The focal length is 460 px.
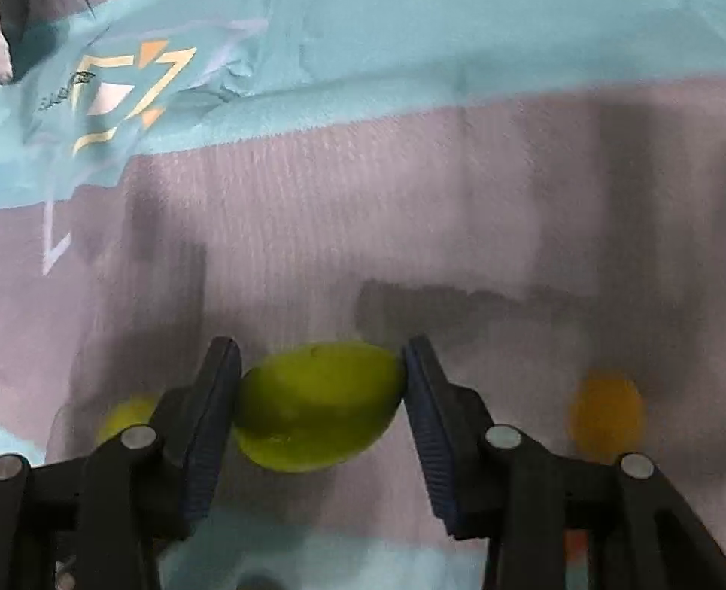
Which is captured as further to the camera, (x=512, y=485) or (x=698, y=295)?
(x=698, y=295)

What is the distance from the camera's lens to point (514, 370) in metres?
0.15

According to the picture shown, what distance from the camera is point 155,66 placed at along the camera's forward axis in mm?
273

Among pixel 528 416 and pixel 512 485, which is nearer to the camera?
pixel 512 485

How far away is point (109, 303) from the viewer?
0.19m

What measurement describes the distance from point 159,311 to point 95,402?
0.176ft

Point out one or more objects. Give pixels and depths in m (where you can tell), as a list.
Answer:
- green mango (320, 404): 0.104 m
- orange fruit (606, 412): 0.124 m
- lemon (127, 415)

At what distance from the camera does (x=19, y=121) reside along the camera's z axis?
12.24 inches

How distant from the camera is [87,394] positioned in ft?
0.60

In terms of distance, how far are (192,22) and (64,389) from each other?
0.868 ft

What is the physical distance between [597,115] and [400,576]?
0.588 feet

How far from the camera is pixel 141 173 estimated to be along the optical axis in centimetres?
20.5

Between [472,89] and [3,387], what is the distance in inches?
12.94

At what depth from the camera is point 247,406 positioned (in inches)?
4.27

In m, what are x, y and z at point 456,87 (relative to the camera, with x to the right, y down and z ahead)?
(0.036, -0.077, 0.159)

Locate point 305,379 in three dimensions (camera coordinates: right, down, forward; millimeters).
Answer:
(-13, 20, 106)

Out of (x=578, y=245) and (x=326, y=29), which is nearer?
(x=578, y=245)

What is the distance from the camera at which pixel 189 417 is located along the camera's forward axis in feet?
0.28
